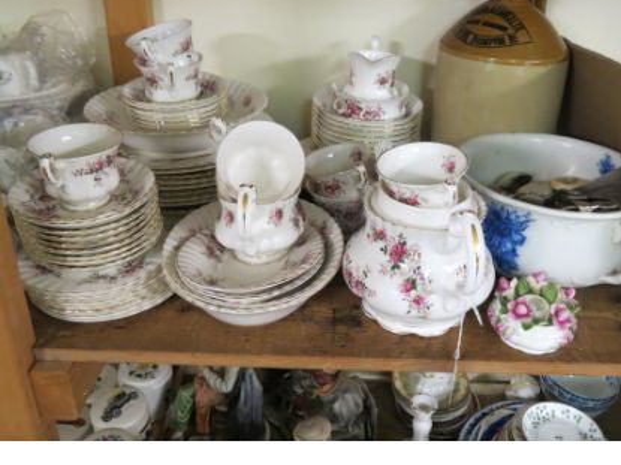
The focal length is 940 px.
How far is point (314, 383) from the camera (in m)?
1.36
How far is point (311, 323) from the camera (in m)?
1.02
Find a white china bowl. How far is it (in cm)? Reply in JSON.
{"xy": [557, 228], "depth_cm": 101.4}
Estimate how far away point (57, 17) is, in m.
1.32
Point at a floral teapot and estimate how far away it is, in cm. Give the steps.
Pixel: (418, 271)
Edge pixels: (343, 265), (493, 278)
Span in pixels = sqrt((493 - 343)**2 + (278 - 265)**2) = 151 px
Physical span ~ 15.4 cm
Depth = focal length * physical span / span in pixels = 940 * 15.4 / 151 = 95.9 cm
